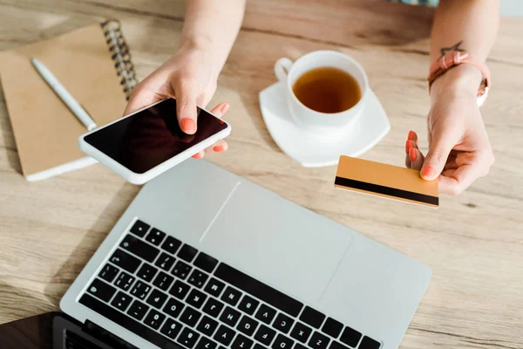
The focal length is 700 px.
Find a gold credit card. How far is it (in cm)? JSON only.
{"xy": [385, 181], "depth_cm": 63.7}
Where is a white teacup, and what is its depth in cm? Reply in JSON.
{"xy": [312, 63], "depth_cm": 74.1}
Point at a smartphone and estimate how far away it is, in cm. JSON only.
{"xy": [150, 140], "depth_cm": 65.2}
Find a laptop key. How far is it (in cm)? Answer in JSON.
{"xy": [258, 290], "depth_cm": 68.4}
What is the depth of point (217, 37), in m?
0.768
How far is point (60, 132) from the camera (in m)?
0.753
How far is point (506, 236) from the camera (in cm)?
71.4
